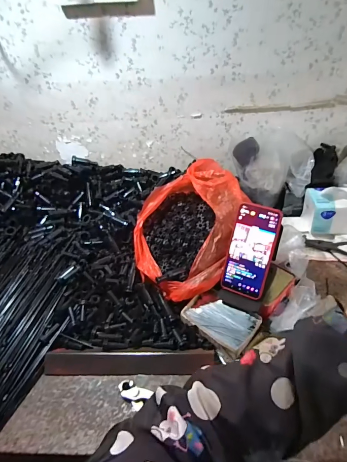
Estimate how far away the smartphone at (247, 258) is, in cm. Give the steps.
Opposite edges: (264, 206), (240, 295)
True span parallel to the image plane ≈ 16.4 cm
Span in the image = √((264 - 240)² + (295 - 206)²) = 92 px
Focal length ≈ 300 px
Distance from the camera = focal length · true span / span in the image = 300 · 16.4 / 92 = 53.5 cm
